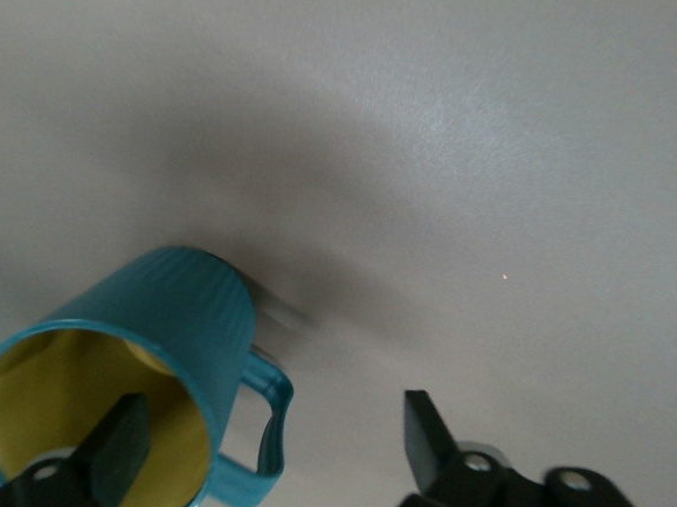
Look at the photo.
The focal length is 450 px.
- For the hand to aim right at the handle near x=239, y=486, up or down according to its camera?
1. down 2. up
- 1.
- vertical offset of the cup near x=160, y=331 from the tool axis in the tool frame?
1. down: 3 cm 2. up: 3 cm
- 2.
- how far is the cup near x=160, y=331 off the gripper centerline, left or right?
1. right: 4 cm 2. left: 4 cm
- 2.
- Robot self-check: advance 3 cm in gripper direction; still short of the handle near x=239, y=486?
1. No 2. Yes
- 1.
